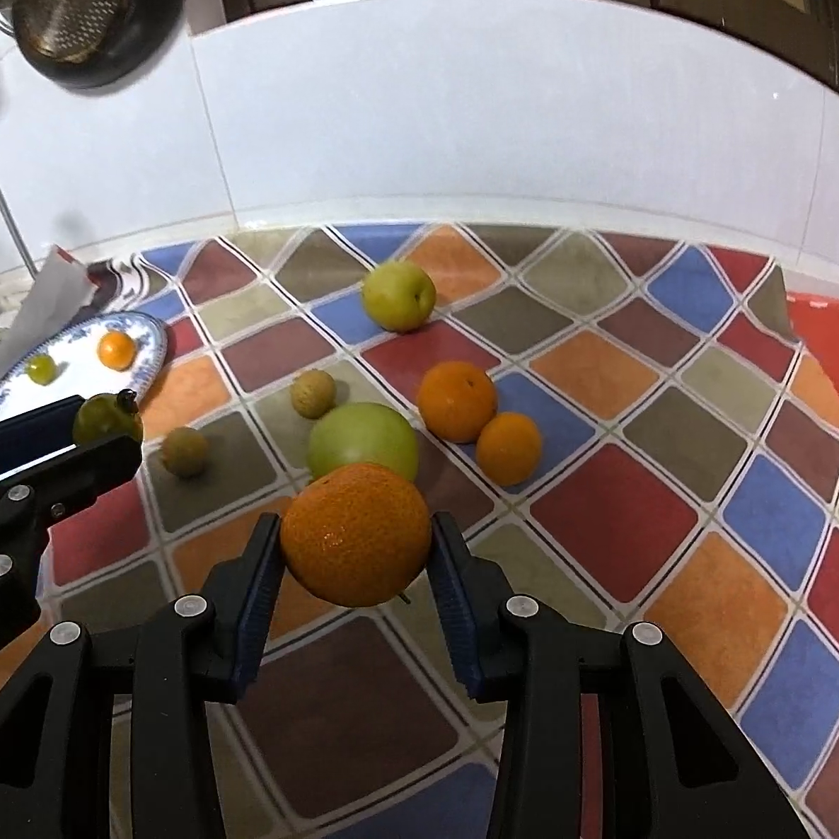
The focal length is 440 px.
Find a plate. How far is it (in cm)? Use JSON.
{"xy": [16, 393], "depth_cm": 32.0}
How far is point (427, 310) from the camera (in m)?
0.28
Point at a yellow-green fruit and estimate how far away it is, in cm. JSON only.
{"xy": [315, 390], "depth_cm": 23.7}
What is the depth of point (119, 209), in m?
0.40
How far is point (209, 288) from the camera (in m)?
0.40
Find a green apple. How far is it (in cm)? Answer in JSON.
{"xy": [397, 294], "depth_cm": 27.0}
